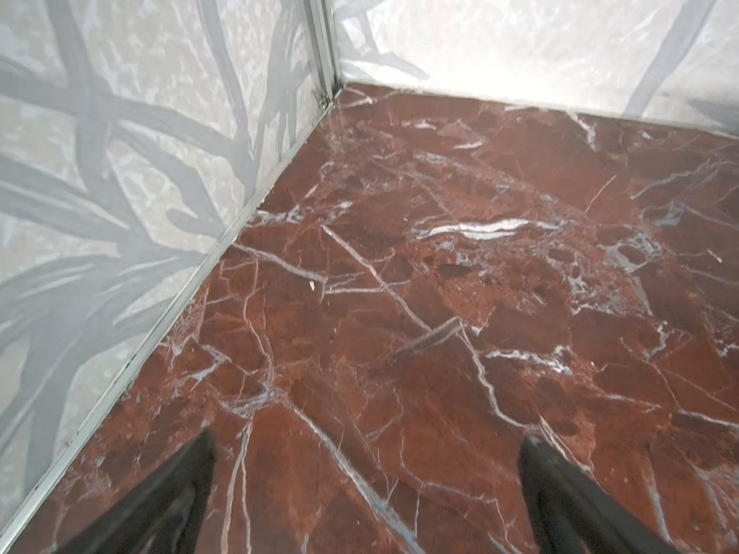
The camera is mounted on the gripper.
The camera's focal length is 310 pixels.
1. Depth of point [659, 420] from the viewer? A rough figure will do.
20 centimetres
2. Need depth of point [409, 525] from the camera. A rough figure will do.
18 centimetres
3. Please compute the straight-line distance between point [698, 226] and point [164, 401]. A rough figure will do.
45 centimetres
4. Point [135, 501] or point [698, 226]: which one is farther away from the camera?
point [698, 226]
